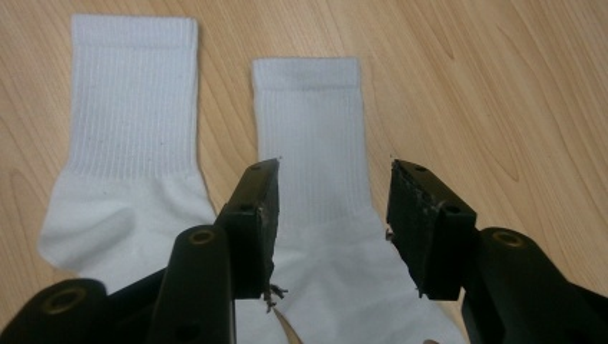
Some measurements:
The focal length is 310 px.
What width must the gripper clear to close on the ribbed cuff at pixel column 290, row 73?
0.019 meters
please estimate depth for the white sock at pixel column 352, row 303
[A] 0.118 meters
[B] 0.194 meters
B
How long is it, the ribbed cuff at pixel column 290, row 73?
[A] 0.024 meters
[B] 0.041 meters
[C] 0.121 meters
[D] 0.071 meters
D
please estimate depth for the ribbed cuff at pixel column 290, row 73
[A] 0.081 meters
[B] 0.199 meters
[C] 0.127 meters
B
